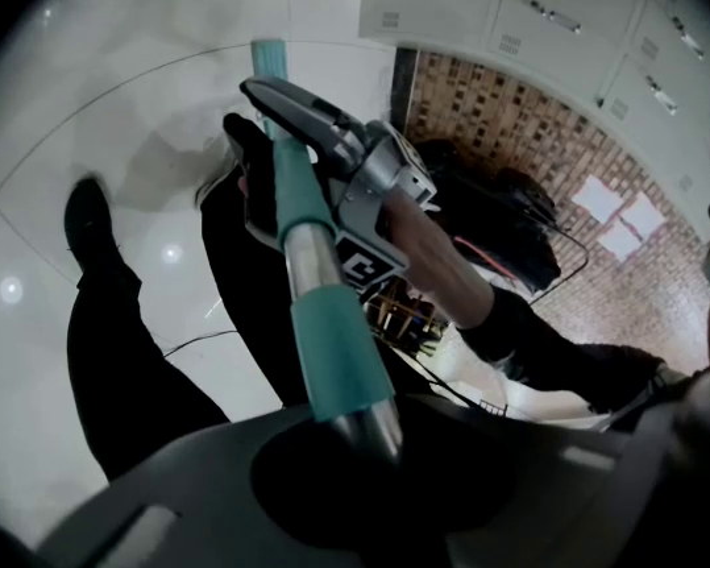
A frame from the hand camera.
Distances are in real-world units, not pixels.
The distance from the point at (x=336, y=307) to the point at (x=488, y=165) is 1178 millimeters.
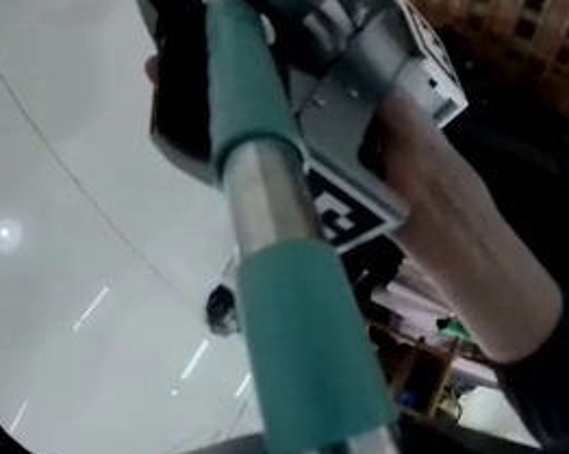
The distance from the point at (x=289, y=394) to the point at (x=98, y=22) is 557 millimeters.
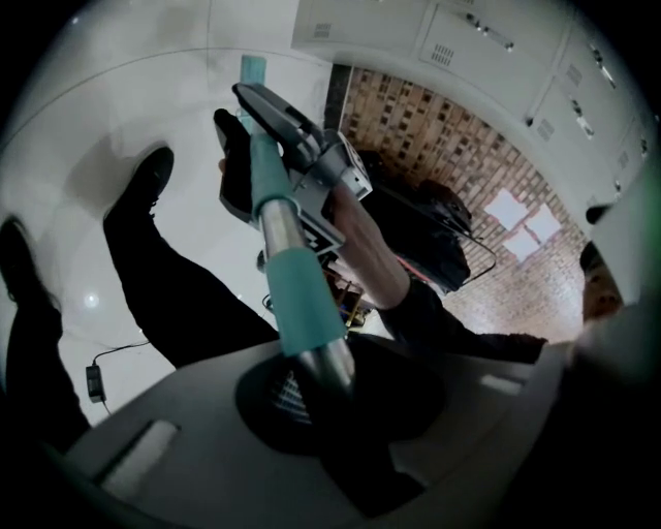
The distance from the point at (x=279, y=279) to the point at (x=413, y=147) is 911 millimeters.
